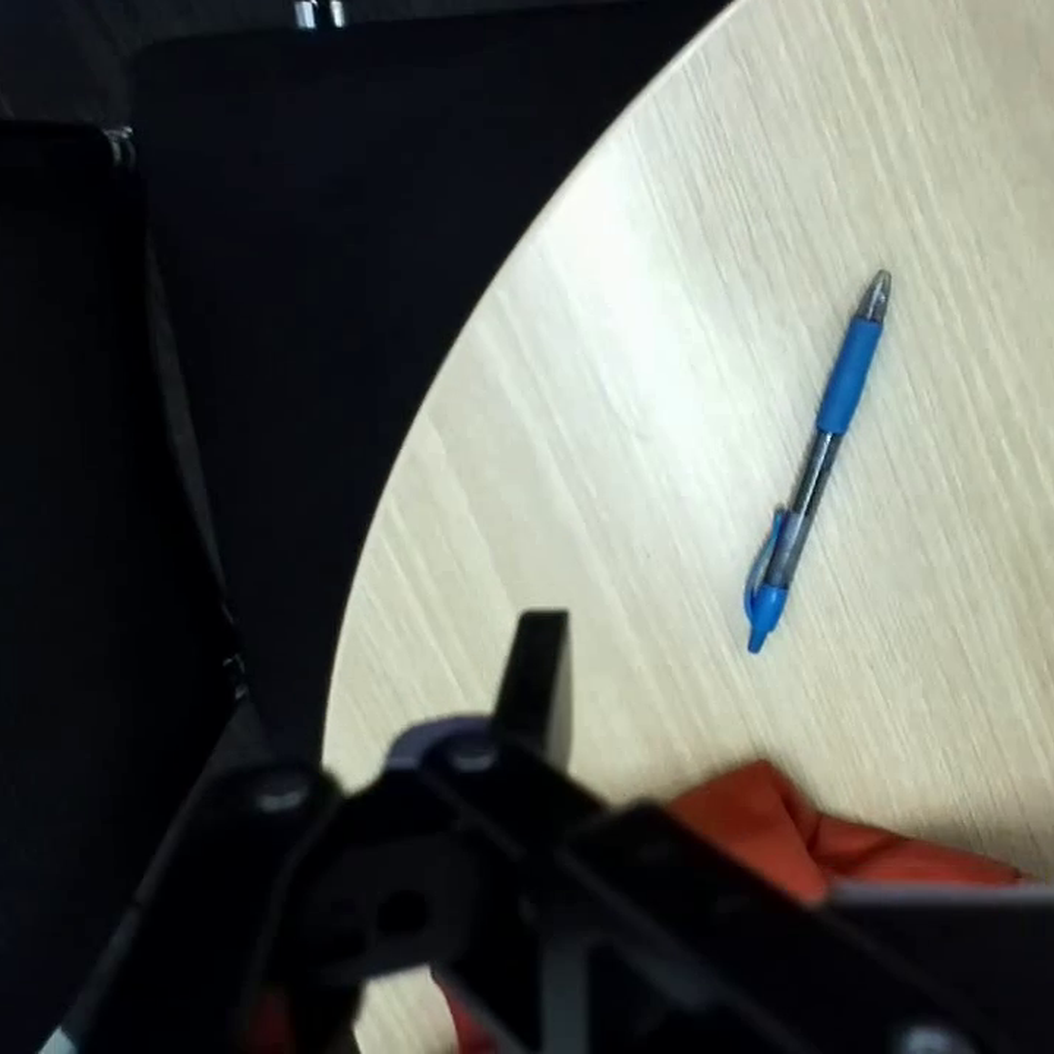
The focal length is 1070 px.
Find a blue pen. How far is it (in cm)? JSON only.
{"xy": [767, 587], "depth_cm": 37.4}
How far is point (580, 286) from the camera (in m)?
0.35
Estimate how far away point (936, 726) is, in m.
0.40
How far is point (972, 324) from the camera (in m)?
0.35
